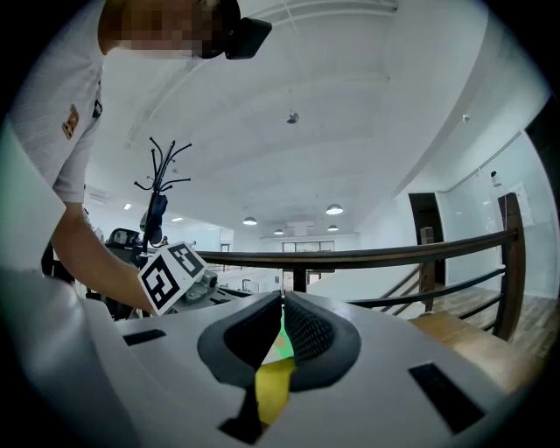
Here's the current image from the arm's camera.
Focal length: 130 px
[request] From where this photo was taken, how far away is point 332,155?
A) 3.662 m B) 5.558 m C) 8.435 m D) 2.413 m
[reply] A)
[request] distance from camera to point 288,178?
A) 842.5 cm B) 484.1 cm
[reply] B)
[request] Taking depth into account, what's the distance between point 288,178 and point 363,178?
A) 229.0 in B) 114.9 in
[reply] B)
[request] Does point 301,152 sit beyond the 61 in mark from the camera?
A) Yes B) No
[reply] A)
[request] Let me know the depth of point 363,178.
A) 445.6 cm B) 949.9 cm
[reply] A)
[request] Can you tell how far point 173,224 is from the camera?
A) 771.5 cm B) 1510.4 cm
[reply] A)
